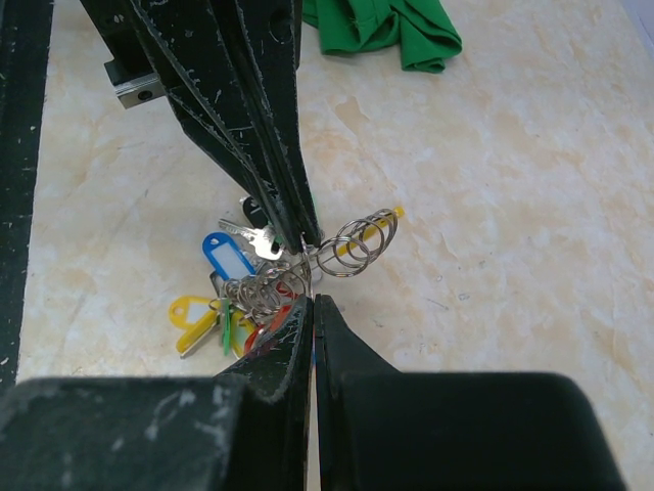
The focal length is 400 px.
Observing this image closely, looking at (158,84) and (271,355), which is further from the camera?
(158,84)

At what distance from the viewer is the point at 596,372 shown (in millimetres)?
338

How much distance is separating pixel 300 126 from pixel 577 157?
30.7cm

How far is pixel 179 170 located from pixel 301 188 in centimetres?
18.8

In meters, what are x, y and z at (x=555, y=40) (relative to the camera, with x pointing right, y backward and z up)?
(0.288, -0.498, 0.262)

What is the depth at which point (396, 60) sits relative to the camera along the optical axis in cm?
40.6

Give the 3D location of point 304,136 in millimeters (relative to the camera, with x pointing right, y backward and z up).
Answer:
(-20, -342, 96)

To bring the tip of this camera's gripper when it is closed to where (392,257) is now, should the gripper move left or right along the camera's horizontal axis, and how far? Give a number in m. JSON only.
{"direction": "right", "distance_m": 0.057}

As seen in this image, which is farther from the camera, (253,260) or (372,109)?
(372,109)

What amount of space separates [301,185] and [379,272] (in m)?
0.181

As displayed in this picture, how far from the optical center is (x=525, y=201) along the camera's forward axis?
1.267 ft

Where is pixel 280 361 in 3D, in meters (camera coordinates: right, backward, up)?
(-0.010, -0.084, -0.024)

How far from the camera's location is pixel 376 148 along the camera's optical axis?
0.359 metres

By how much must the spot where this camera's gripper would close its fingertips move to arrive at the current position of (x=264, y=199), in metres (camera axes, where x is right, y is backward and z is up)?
(-0.020, -0.005, 0.039)

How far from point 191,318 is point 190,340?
0.016m

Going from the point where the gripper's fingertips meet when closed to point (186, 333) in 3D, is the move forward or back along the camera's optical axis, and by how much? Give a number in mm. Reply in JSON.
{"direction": "forward", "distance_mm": 108}

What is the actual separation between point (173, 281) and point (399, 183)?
0.665 ft

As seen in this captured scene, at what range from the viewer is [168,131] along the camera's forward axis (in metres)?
0.310

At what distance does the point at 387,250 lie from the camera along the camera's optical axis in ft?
1.067

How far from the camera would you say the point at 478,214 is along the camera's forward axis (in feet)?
1.195

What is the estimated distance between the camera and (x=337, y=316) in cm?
11.7

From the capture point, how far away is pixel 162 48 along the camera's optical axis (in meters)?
0.111

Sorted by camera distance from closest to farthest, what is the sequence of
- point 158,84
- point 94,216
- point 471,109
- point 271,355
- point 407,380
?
point 407,380 → point 271,355 → point 158,84 → point 94,216 → point 471,109

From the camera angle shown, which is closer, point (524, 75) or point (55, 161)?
point (55, 161)

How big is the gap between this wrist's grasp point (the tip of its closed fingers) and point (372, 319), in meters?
0.160

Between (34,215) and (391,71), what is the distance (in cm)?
33.2

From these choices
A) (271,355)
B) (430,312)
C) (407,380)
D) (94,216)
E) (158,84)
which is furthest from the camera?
(430,312)
